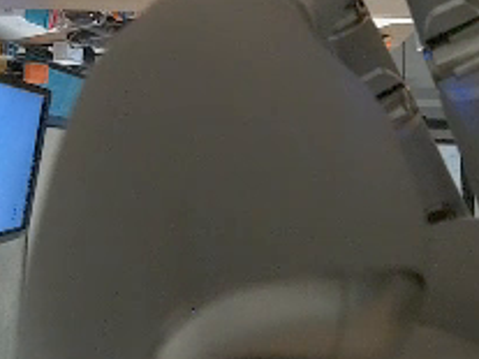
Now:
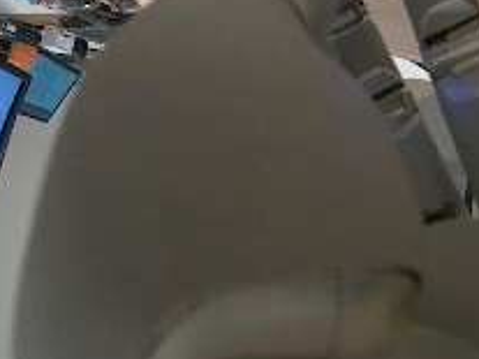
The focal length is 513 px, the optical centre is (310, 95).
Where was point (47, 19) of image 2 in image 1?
[55, 37]
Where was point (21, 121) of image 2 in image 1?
[49, 133]
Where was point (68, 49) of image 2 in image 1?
[78, 60]
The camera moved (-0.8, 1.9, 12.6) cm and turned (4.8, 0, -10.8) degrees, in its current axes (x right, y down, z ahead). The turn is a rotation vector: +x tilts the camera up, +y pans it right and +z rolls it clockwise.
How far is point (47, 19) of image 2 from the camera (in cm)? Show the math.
Match in image 1: (55, 37)
Lens distortion: small, but non-square pixels can throw off triangulation
Estimated depth ~ 126.9 cm
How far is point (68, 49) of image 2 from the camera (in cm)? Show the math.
Match in image 1: (78, 60)
Lens distortion: small
With the camera's turn undone = (78, 60) rotated by (-4.8, 0, 10.8) degrees = (86, 60)
Disparity in x = 86 - 68 = 18 px
Pixels from centre = 86 - 310 = -224 px
Depth = (focal length * move right - pixels from centre * move ahead) / disparity = (513 * (-0.8) - (-224) * 12.6) / 18 = (-410.4 - (-2822.4)) / 18 = 2412 / 18 = 134.0 cm
